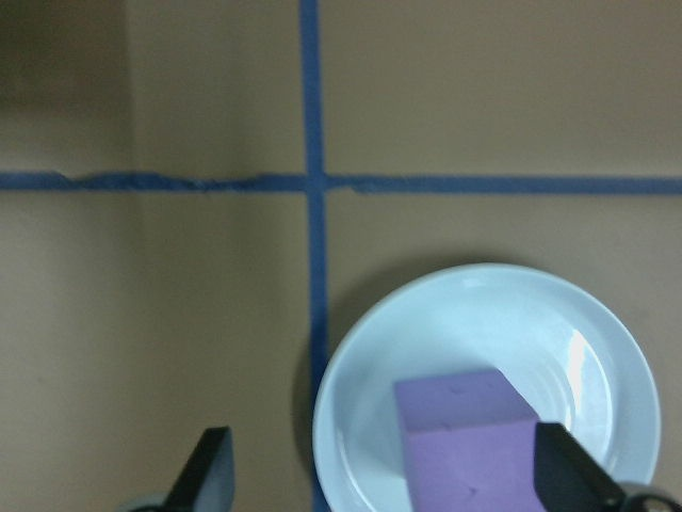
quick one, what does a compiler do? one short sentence A compiler translates source code into a lower-level form, such as machine code.
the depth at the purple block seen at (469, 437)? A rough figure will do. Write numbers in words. Twenty-three centimetres.
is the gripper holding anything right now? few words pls Nothing held, jaws are open
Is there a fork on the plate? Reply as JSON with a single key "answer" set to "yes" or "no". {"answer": "no"}
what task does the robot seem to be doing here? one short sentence It seems to be picking up a purple block from a plate or placing it there.
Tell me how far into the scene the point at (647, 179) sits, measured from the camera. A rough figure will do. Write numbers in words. Twenty-seven centimetres.
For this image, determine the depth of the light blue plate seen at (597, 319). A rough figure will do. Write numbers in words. Twenty-seven centimetres.
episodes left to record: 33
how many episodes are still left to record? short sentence There are 33 episodes left to record.
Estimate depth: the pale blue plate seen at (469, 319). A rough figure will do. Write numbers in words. Twenty-seven centimetres.
